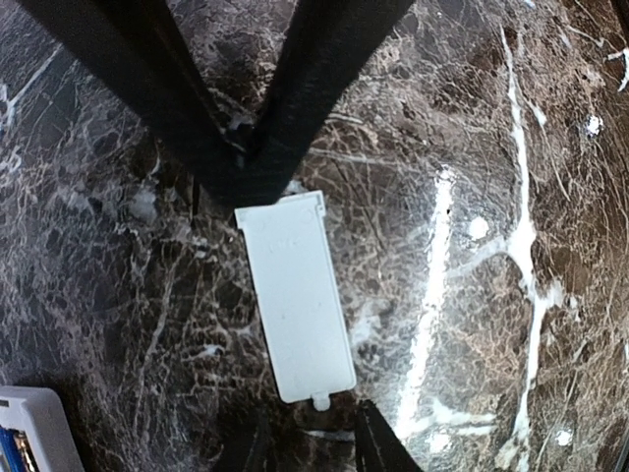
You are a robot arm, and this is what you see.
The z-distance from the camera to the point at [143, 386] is 9.5 centimeters.
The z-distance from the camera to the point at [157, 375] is 9.5 centimeters.
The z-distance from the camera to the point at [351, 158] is 10.6 centimeters.
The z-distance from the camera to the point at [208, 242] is 10.1 centimeters.
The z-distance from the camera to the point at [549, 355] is 10.3 centimeters.
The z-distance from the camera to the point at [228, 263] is 10.0 centimeters.
